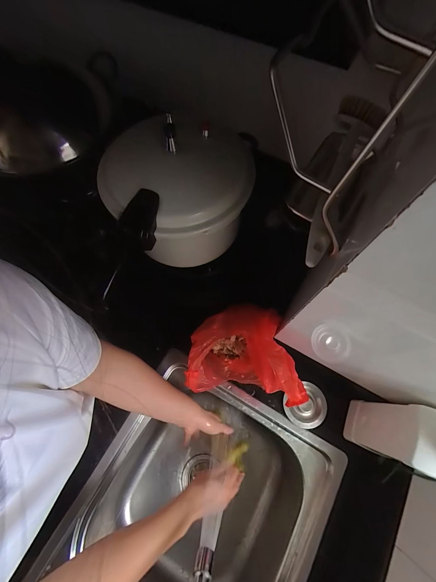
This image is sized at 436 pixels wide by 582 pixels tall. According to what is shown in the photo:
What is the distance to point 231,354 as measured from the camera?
527 millimetres

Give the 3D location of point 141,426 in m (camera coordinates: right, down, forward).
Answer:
(-0.164, 0.289, 0.535)

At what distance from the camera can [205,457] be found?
2.136ft

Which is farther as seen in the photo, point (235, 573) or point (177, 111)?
point (177, 111)

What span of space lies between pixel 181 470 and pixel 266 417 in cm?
31.4

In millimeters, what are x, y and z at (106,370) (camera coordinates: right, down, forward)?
(-176, 125, 396)

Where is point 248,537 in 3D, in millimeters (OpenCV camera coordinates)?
(72, 571, 584)

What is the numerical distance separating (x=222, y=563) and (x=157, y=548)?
0.325 m

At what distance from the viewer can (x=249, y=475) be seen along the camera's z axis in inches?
25.24

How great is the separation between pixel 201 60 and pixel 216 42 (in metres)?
0.106

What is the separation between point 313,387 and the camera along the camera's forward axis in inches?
20.43

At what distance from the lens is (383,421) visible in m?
0.392

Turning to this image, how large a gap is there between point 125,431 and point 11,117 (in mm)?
728

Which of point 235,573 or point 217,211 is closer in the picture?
point 217,211

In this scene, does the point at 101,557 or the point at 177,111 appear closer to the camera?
the point at 101,557

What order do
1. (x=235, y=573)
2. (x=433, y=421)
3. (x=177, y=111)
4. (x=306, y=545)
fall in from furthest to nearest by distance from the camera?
(x=177, y=111) → (x=235, y=573) → (x=306, y=545) → (x=433, y=421)

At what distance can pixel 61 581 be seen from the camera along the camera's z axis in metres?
0.316

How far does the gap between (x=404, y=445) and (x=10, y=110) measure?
3.193 ft

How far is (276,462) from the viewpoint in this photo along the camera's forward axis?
0.643m

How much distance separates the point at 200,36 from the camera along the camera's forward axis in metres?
0.492

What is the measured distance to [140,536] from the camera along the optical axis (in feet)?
1.221

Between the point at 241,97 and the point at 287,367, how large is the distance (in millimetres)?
639

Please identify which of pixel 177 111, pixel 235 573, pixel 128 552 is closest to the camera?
pixel 128 552
